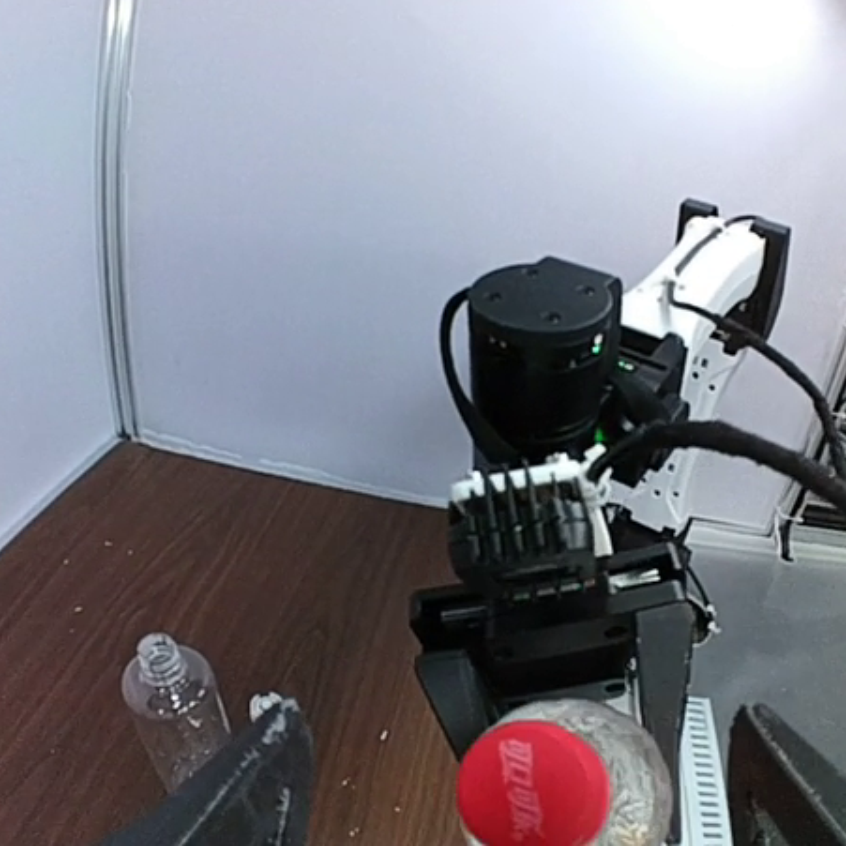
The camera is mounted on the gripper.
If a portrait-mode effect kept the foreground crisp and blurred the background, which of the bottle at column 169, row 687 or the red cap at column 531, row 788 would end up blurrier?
the bottle

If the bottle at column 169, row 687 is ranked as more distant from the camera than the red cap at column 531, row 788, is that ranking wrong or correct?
correct

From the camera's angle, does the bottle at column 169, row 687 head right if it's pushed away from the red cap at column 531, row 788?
no

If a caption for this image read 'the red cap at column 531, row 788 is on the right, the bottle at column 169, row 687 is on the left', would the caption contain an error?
no

